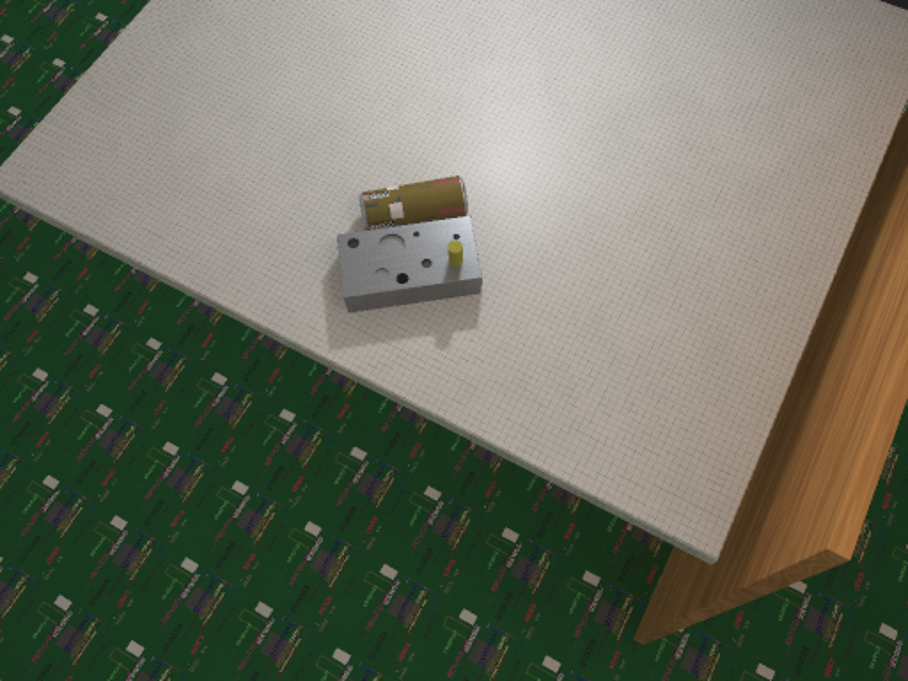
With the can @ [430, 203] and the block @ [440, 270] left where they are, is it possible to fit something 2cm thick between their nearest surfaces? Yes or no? no
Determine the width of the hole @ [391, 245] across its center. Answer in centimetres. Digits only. 3
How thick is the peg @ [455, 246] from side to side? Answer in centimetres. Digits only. 2
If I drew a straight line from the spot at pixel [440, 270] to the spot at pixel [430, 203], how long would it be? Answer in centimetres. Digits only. 9
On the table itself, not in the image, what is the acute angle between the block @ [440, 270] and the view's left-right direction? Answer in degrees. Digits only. 9
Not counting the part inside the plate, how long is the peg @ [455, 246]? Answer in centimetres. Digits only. 3
